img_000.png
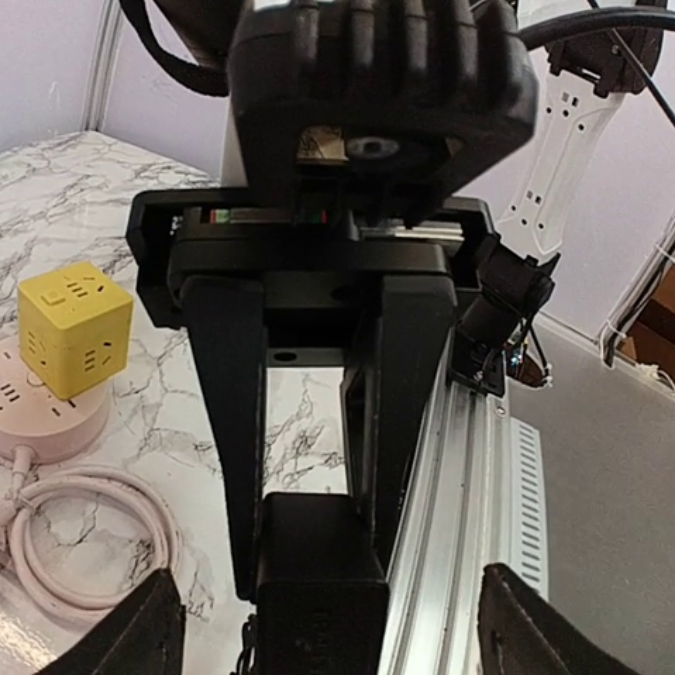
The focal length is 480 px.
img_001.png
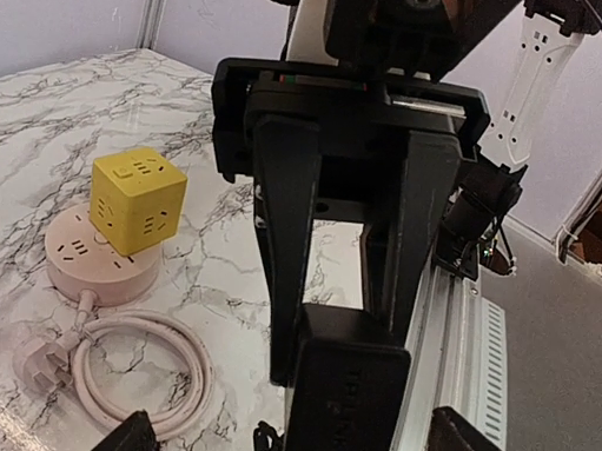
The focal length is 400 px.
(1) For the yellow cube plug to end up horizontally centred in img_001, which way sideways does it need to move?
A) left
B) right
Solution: B) right
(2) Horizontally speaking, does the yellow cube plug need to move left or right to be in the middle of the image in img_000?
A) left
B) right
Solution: B) right
